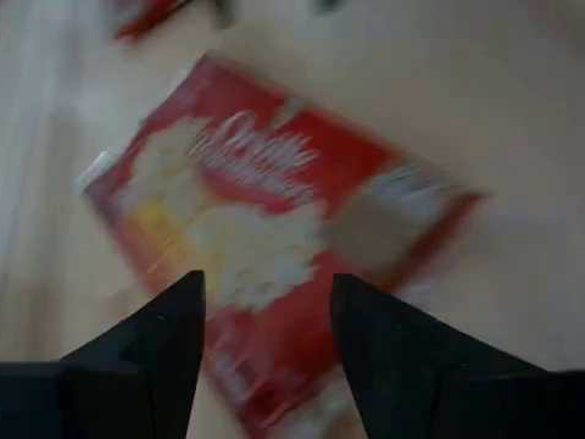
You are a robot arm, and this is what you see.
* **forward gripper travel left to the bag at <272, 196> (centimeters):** 4.3
